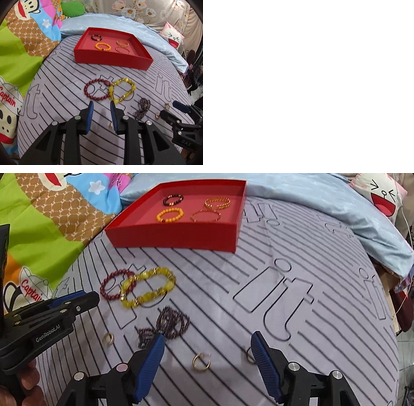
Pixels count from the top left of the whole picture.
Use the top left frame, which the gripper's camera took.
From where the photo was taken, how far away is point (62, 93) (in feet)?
0.524

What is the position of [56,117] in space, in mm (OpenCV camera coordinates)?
(-90, 70, 128)

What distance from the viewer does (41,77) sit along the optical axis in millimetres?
174

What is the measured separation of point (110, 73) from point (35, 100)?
0.208m

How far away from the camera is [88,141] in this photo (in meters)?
0.112

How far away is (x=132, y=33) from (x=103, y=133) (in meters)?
0.504

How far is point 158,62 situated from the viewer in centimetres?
29.2

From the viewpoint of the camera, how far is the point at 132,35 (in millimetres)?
335

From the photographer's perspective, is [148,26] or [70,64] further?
[148,26]

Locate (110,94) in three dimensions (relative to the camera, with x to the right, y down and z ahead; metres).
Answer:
(0.018, 0.025, 0.164)

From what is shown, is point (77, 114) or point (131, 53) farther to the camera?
point (131, 53)

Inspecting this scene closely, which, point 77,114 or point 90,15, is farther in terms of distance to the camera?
point 90,15

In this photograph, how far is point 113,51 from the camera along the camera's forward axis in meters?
0.281

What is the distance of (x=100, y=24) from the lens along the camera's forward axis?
16.40 inches

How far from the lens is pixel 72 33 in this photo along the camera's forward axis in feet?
1.114

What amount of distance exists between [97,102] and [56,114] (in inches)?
3.53

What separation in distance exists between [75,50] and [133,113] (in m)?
0.205
